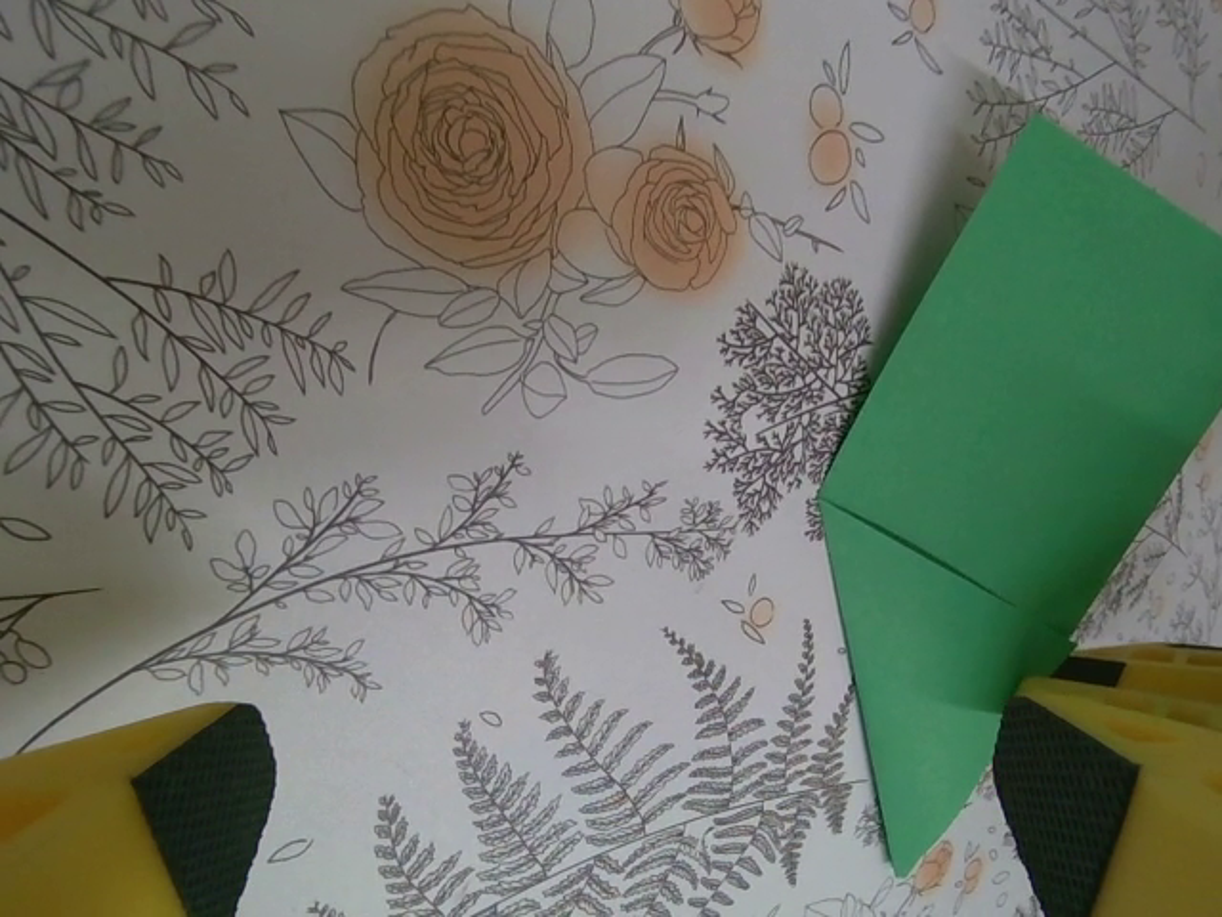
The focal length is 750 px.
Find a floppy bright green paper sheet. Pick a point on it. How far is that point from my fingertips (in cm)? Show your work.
Where the fingertips would meet: at (631, 732), depth ≈ 9.4 cm
Floppy bright green paper sheet: at (1045, 392), depth ≈ 18.1 cm
Ahead = object depth - fingertip depth = 18.1 - 9.4 = 8.7 cm
Right of the fingertips ≈ 10.3 cm
Down from the fingertips ≈ -5.1 cm
Total distance = √(ahead² + right² + down²) = √(8.7² + 10.3² + (-5.1)²) = 14.4 cm
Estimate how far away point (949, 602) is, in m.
0.195
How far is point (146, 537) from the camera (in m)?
0.105
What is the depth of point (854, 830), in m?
0.213
